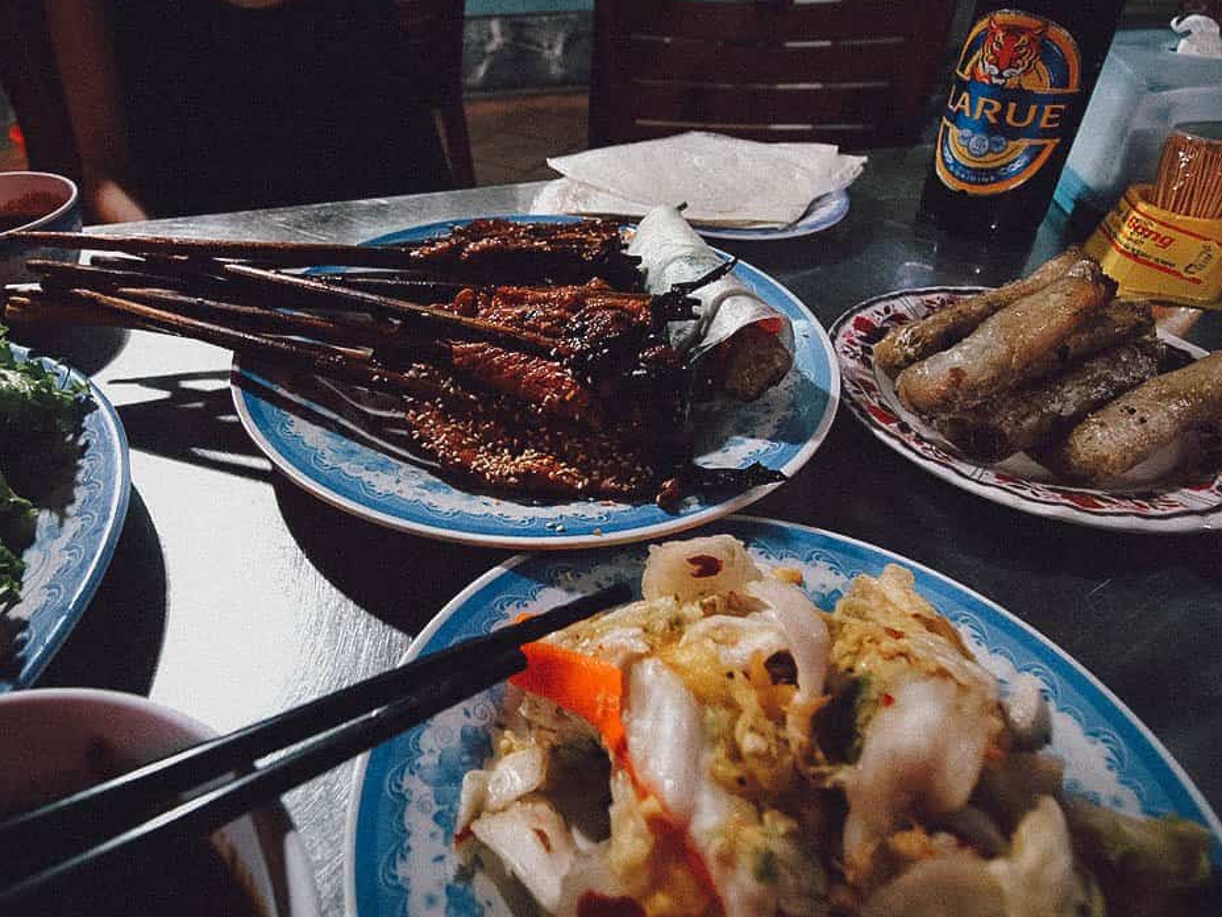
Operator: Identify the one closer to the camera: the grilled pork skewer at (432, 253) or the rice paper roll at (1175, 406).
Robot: rice paper roll
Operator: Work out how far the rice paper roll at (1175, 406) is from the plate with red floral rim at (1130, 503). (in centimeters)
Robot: 4.4
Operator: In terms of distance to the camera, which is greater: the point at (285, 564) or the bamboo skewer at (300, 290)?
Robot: bamboo skewer at (300, 290)
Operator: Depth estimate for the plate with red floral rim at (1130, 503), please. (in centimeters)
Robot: 30.5
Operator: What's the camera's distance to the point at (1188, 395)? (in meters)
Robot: 0.326
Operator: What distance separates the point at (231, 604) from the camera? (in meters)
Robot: 0.295
